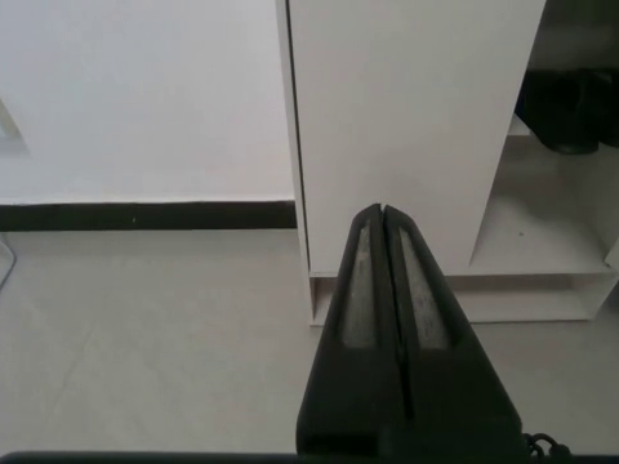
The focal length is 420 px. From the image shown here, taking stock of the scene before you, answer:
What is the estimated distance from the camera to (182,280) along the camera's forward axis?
75.4 centimetres

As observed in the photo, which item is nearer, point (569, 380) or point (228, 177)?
point (569, 380)

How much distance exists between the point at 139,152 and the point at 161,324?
11.40 inches

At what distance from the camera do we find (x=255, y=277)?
29.51 inches

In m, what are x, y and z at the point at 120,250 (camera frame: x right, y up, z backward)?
(-0.348, -0.036, -0.816)

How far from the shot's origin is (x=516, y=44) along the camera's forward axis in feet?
1.195

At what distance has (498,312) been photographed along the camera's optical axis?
0.653 m

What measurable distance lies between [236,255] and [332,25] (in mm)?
509

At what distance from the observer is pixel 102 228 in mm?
848

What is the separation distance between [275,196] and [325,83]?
41.6 cm

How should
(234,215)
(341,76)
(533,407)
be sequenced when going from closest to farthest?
(341,76) < (533,407) < (234,215)

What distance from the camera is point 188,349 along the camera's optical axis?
65.1 cm

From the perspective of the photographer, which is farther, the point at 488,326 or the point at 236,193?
the point at 236,193

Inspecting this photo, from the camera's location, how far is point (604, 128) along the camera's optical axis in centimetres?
46.0

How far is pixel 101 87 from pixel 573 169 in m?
0.760

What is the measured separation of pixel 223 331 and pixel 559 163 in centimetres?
63.6

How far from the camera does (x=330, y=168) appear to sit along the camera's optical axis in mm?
451

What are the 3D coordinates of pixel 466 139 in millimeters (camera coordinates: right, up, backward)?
(162, 96, -429)

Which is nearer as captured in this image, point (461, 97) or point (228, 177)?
point (461, 97)

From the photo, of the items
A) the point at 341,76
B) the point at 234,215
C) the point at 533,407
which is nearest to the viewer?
the point at 341,76

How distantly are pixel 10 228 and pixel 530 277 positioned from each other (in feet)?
3.157

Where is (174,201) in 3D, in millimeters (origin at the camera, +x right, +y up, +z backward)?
(-247, 55, -805)

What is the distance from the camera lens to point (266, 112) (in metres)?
0.682
